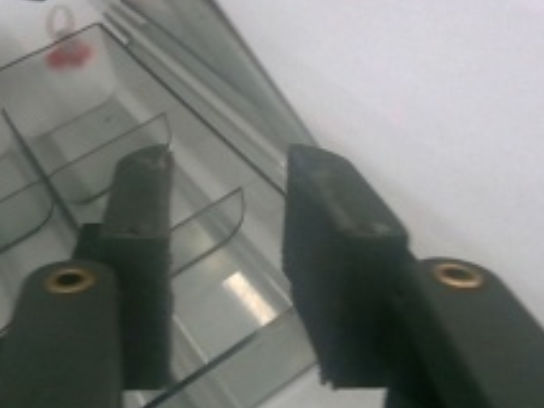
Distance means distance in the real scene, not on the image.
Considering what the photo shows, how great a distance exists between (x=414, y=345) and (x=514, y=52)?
257 millimetres

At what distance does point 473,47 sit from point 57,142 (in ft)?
0.70

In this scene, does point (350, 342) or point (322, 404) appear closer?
point (350, 342)

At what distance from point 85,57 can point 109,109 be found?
43mm

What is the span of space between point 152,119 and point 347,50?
11.0 cm

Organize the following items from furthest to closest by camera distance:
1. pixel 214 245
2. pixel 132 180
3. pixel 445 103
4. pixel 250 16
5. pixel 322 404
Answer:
pixel 250 16
pixel 445 103
pixel 214 245
pixel 322 404
pixel 132 180

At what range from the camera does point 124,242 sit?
7.6 cm

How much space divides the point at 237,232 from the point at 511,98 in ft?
0.46

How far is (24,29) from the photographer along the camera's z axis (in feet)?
1.12

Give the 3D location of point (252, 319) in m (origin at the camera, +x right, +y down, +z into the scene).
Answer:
(-0.008, 0.041, 0.199)

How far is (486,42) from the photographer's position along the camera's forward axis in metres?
0.30

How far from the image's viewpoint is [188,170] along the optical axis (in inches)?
9.72

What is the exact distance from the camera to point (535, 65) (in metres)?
0.28

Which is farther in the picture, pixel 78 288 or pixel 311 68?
pixel 311 68

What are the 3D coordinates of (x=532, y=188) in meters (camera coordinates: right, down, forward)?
(0.100, -0.006, 0.234)

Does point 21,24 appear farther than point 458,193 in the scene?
Yes

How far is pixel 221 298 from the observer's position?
204mm

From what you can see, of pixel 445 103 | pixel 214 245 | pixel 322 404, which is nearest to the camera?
pixel 322 404

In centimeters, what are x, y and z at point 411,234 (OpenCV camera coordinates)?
(5.2, 1.2, 22.2)

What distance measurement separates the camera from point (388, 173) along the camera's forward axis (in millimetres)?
243

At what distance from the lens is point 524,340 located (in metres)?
0.07

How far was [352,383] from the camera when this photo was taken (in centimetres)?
8.5

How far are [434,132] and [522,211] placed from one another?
5.2 centimetres
